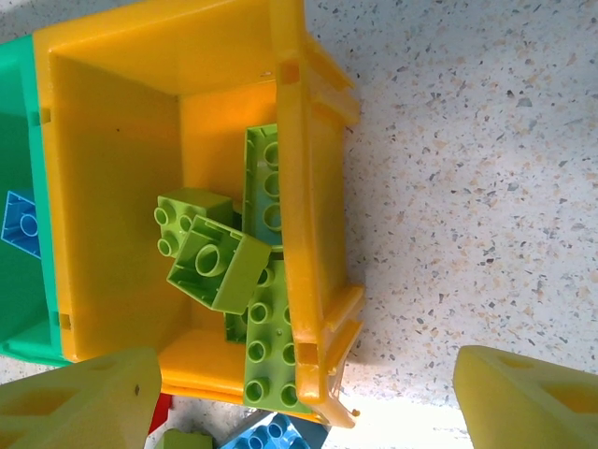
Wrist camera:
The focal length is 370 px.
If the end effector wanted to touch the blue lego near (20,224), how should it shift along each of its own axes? You'd move 0.169 m to the left, 0.021 m down and 0.125 m forward.
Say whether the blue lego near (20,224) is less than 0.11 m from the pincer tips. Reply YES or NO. NO.
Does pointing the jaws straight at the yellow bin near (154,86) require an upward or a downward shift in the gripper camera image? Head up to aim at the yellow bin.
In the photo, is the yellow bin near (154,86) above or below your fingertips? In the photo, the yellow bin near (154,86) is above the fingertips.
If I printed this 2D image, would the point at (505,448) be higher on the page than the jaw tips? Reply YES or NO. NO.
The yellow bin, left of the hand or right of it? That's left.
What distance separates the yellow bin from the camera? It's roughly 0.193 m from the lens.
